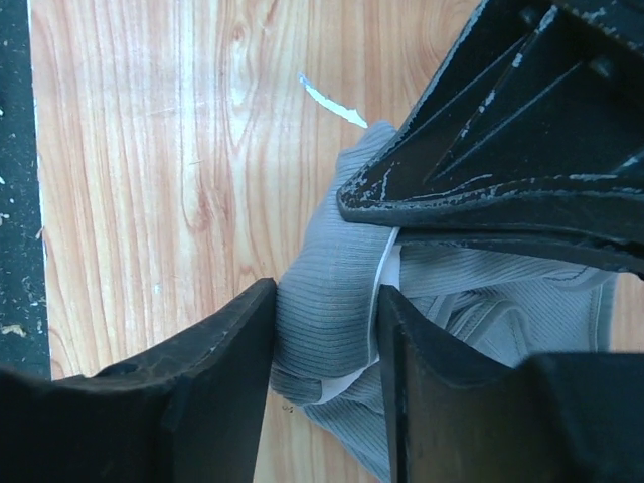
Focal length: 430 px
pixel <208, 151> vs pixel <253, 362> closest: Pixel <253, 362>
closer to camera (pixel <295, 424> vs pixel <484, 268>): Pixel <484, 268>
pixel <185, 44> distance from lens: 167mm
camera range to pixel <55, 37>: 161mm
pixel <484, 268> to pixel <185, 44> dist: 140mm
range to pixel <44, 220>: 163mm
